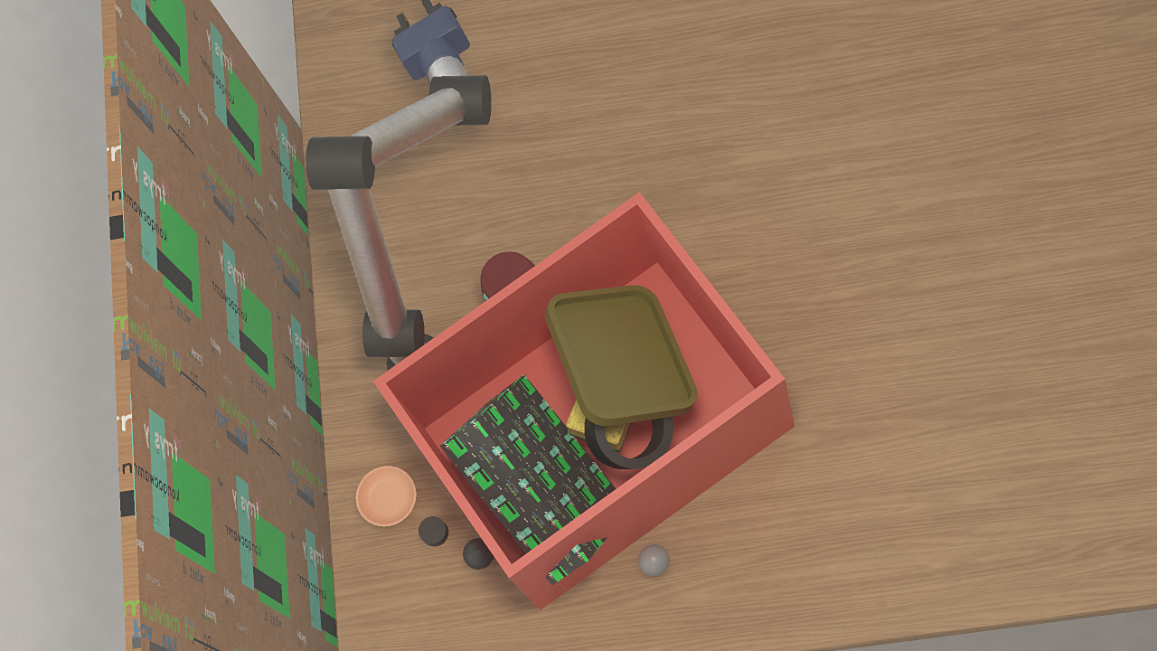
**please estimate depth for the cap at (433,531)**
approximately 8.8 feet

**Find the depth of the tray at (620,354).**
approximately 8.4 feet

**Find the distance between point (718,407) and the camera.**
approximately 8.8 feet

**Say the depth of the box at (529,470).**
approximately 8.2 feet

